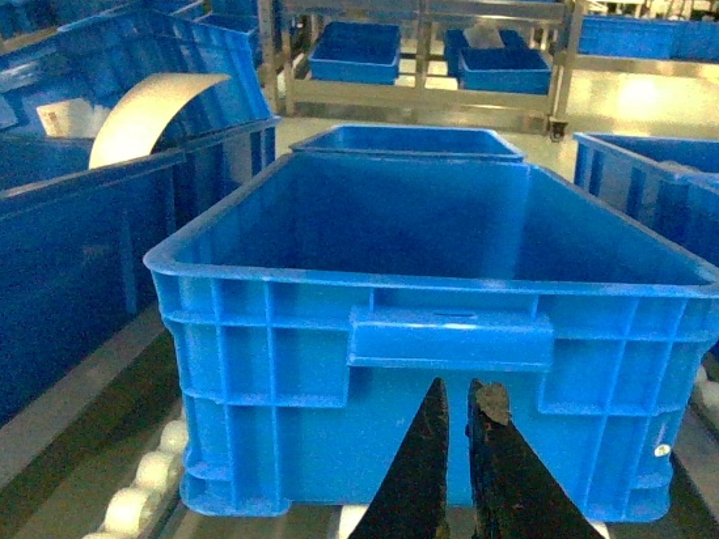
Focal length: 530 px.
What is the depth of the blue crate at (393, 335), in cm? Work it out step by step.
True size ≈ 29.2 cm
Opposite edges: (172, 332), (715, 340)
Size in the image = √((715 − 172)² + (340 − 332)²) = 543 px
Depth = focal length × true size ÷ size in the image = 530 × 29.2 ÷ 543 = 28.5 cm
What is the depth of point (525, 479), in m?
0.072
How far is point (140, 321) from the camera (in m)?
0.515
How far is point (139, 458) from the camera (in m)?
0.382
